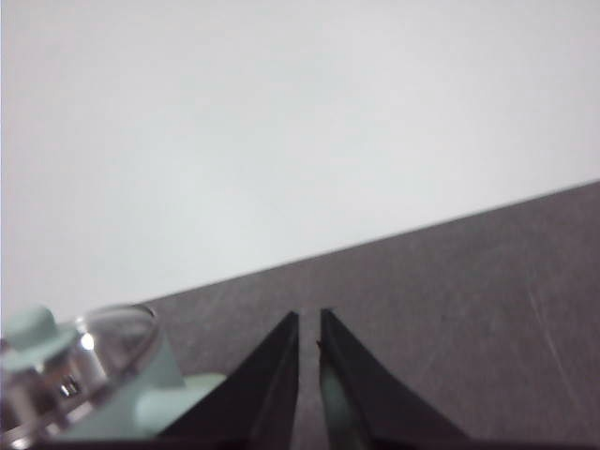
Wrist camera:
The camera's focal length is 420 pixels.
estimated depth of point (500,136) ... 0.69 m
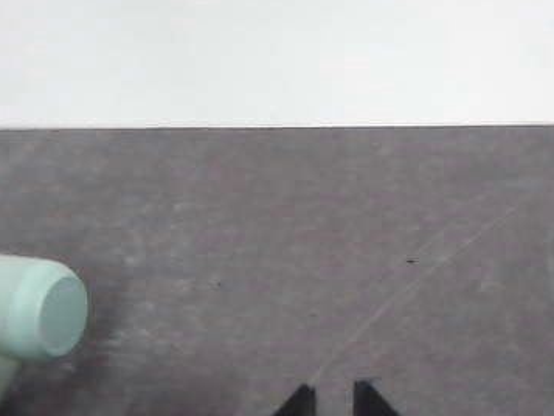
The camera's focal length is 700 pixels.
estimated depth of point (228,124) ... 0.74 m
